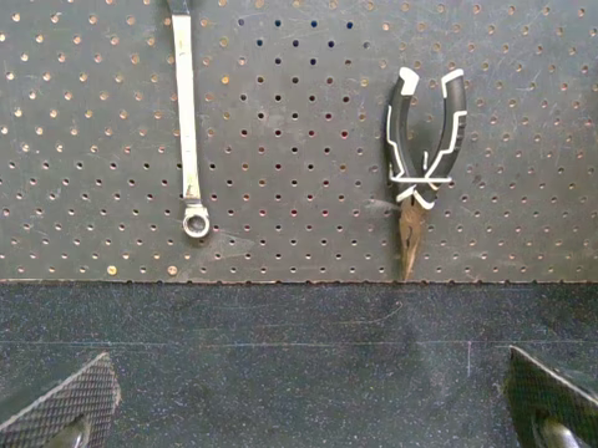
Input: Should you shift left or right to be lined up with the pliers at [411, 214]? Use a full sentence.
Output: Relative to the end effector, the pliers at [411, 214] falls on the right.
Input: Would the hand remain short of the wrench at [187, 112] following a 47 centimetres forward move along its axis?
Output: no
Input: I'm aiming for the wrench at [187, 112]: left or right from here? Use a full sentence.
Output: For alignment with the wrench at [187, 112], the direction of travel is left.
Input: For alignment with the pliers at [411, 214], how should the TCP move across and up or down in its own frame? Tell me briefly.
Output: Shift 7.5 centimetres to the right and 6.5 centimetres down.
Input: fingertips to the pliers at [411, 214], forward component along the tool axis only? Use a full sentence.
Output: Along the gripper's pointing direction, the pliers at [411, 214] lie ahead of the fingertips by 23.1 centimetres.
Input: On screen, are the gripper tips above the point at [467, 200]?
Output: No.
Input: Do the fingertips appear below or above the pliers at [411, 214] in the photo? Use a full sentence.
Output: The fingertips appear below the pliers at [411, 214] in the photo.
